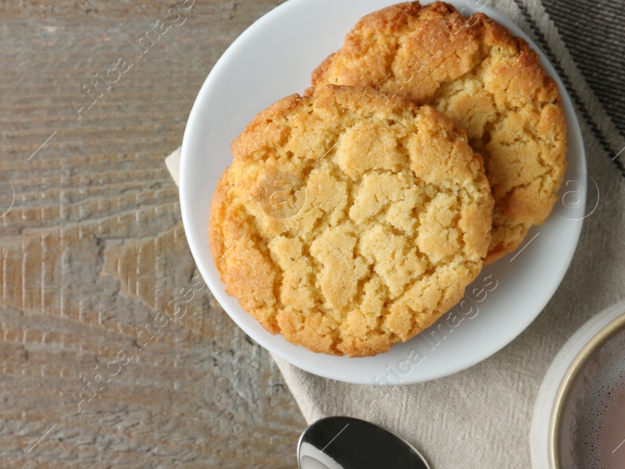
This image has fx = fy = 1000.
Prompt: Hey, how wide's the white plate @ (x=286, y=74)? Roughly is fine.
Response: about 0.12 metres

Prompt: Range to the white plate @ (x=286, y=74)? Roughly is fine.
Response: about 0.31 metres

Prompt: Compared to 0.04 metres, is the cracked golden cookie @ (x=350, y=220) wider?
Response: yep

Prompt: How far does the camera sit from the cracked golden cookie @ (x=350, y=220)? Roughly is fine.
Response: about 0.29 metres

